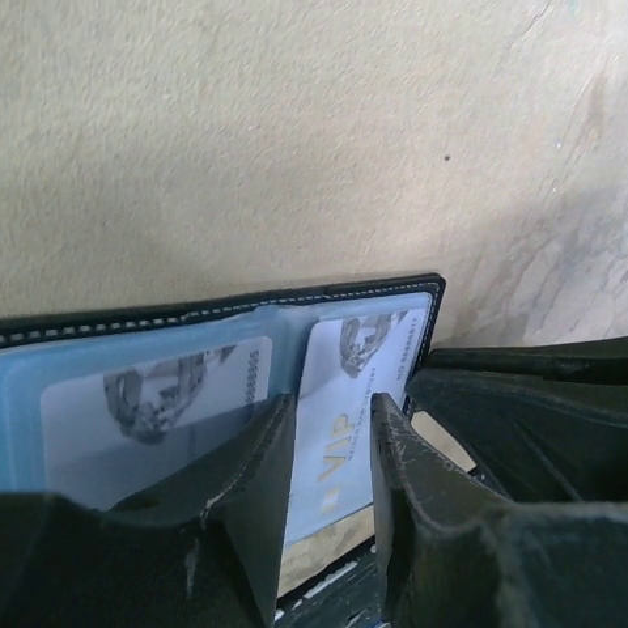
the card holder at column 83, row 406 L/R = Left.
